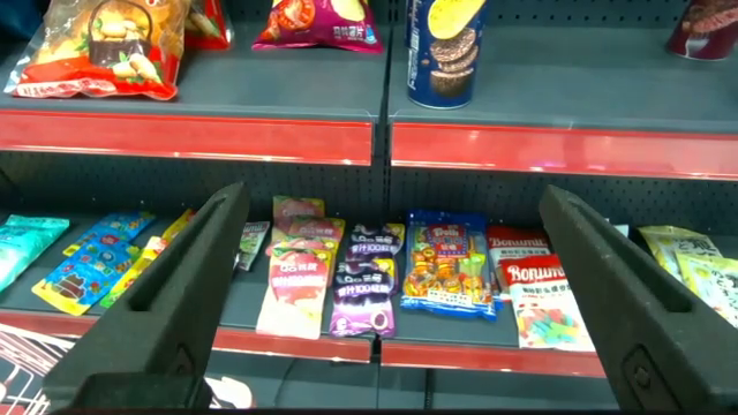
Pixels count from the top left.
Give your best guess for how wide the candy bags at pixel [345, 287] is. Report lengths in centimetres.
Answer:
roughly 11.7 cm
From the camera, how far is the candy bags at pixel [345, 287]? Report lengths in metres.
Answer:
roughly 0.685 m
